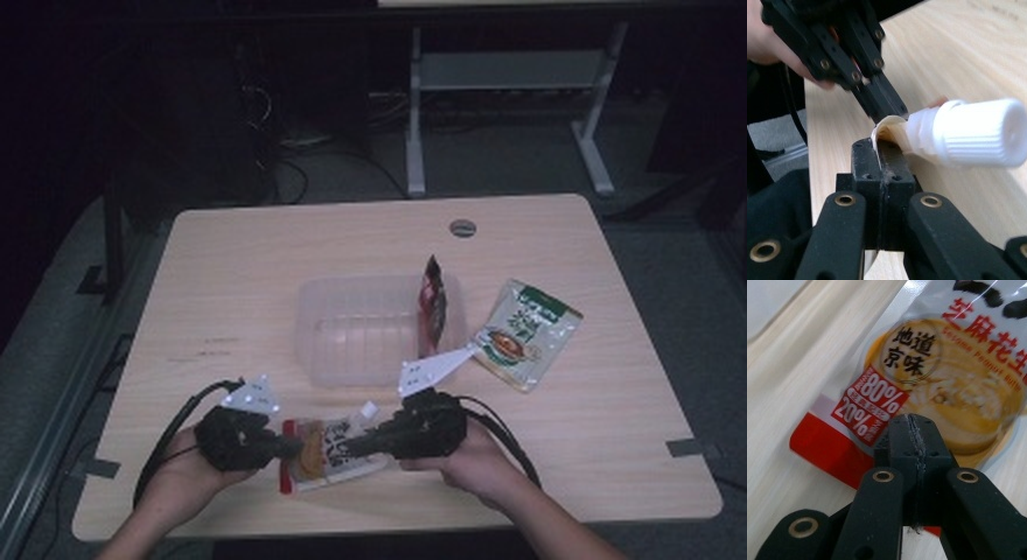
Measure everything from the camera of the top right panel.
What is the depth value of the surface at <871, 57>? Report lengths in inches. Approximately 7.2 inches.
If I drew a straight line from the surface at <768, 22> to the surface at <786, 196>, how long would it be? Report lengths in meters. That's roughly 0.193 meters.
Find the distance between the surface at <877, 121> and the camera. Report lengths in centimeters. 18.7 centimeters.
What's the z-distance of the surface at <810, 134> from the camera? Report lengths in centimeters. I'd estimate 27.1 centimeters.
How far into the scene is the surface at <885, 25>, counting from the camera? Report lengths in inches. It's roughly 15.9 inches from the lens.
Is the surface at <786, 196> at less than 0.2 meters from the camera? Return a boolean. false
